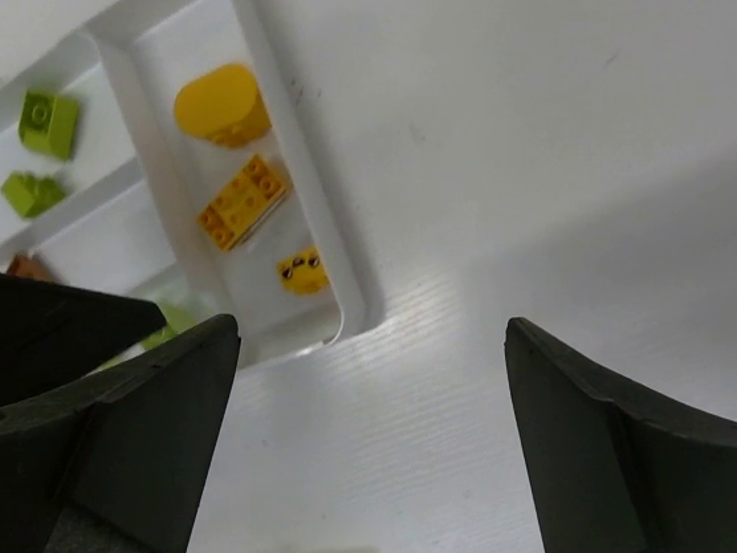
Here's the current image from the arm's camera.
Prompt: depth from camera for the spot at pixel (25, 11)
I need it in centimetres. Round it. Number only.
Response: 42

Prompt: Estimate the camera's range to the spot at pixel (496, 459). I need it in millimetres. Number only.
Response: 315

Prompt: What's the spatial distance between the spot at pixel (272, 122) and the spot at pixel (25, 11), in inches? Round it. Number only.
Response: 11

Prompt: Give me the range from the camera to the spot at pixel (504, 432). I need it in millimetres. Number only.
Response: 313

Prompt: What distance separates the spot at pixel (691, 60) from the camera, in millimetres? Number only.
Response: 276

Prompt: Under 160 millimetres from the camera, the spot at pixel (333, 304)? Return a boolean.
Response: False

